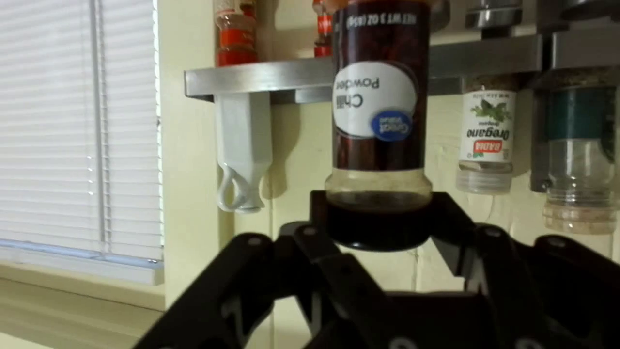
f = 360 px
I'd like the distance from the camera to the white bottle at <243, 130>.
around 36.1 centimeters
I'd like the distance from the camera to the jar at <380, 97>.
around 13.7 centimeters
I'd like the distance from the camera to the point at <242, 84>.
around 33.5 centimeters
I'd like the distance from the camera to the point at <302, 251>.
around 11.3 centimeters
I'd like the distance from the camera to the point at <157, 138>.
around 57.2 centimeters
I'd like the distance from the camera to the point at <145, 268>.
around 55.6 centimeters
